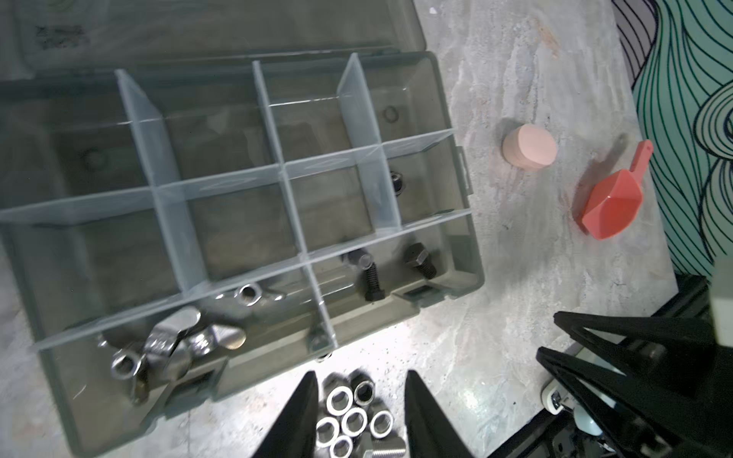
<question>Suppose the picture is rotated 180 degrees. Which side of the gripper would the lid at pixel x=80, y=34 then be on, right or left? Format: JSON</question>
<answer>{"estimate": "right"}</answer>
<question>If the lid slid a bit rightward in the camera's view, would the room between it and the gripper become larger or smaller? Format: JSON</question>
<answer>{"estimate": "smaller"}</answer>
